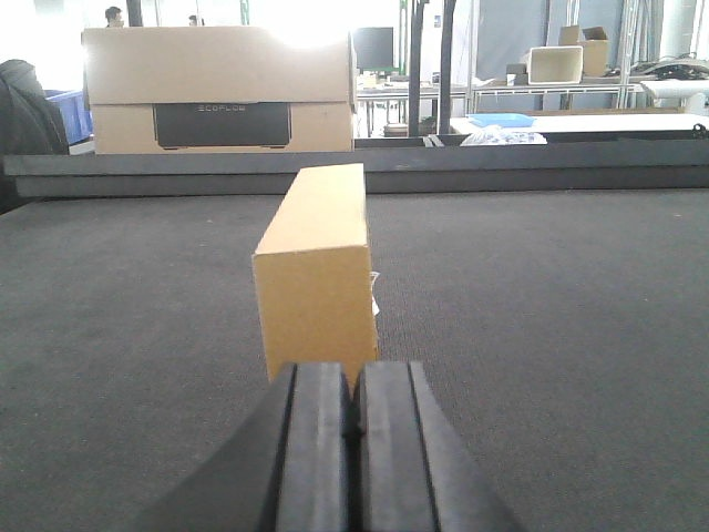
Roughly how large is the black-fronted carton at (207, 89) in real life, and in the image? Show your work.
Actual size ≈ 47.6 cm
Edges: (87, 91), (353, 88)
Size in the image = √((353 - 87)² + (91 - 88)²) = 266 px
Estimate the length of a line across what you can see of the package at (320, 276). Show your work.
Actual size ≈ 5.3 cm
Edges: (254, 282), (370, 273)
Size in the image = √((370 - 254)² + (282 - 273)²) = 116 px
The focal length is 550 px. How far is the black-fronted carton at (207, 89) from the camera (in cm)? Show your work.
Distance from the camera = focal length × actual size / size in the image = 550 × 47.6 / 266 = 98.4 cm
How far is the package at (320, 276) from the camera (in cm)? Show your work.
Distance from the camera = focal length × actual size / size in the image = 550 × 5.3 / 116 = 25.1 cm
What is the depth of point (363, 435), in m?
0.09
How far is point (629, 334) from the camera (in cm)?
47.9
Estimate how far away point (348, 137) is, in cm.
101.3
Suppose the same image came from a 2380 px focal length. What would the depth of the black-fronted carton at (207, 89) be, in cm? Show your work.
Distance from the camera = focal length × actual size / size in the image = 2380 × 47.6 / 266 = 425.9 cm
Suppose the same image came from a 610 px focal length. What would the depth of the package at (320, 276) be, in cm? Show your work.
Distance from the camera = focal length × actual size / size in the image = 610 × 5.3 / 116 = 27.9 cm
